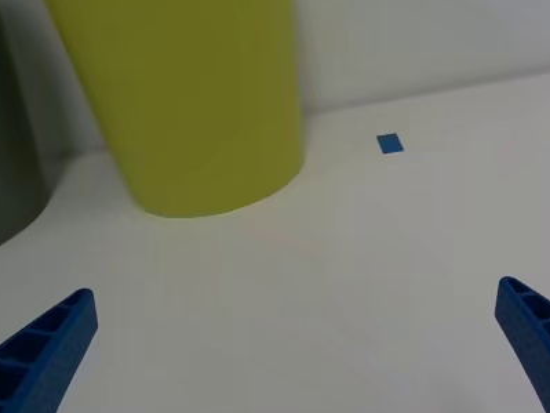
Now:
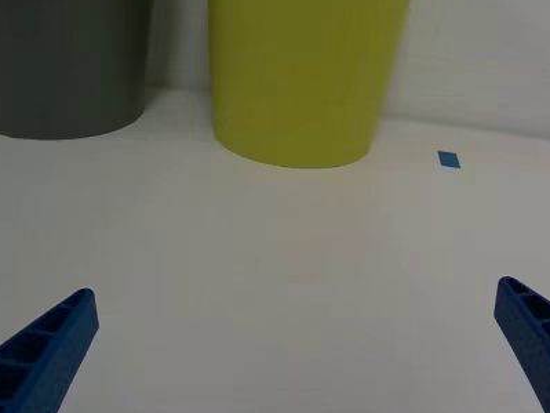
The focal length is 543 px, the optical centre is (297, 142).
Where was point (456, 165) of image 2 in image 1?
[399, 147]
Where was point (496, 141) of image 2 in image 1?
[434, 102]
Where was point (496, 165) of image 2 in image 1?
[440, 131]
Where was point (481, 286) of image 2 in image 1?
[459, 293]
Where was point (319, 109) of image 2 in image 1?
[230, 142]
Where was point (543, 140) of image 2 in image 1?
[480, 84]
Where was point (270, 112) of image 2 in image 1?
[179, 162]
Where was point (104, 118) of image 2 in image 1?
[1, 224]
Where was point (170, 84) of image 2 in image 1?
[75, 151]
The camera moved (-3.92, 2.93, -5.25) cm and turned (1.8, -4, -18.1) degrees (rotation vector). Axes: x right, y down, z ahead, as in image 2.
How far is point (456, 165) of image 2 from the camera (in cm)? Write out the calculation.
Match in image 1: (399, 147)
Lens distortion: small
Without the rotation = (399, 147) rotated by (-1.8, 4, 18.1) degrees = (429, 202)
Parallax in y = 202 − 165 = 37 px
Pixels from centre = 202 − 142 = 60 px
Depth = (focal length × move down − pixels from centre × move ahead) / parallax = (543 × 2.93 − 60 × (-5.25)) / 37 = (1590.99 − (-315)) / 37 = 1905.99 / 37 = 51.5 cm
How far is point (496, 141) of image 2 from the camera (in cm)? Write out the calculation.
Match in image 1: (434, 102)
Lens distortion: small
Without the rotation = (434, 102) rotated by (-1.8, 4, 18.1) degrees = (478, 170)
Parallax in y = 170 − 141 = 29 px
Pixels from centre = 170 − 142 = 28 px
Depth = (focal length × move down − pixels from centre × move ahead) / parallax = (543 × 2.93 − 28 × (-5.25)) / 29 = (1590.99 − (-147)) / 29 = 1737.99 / 29 = 59.9 cm
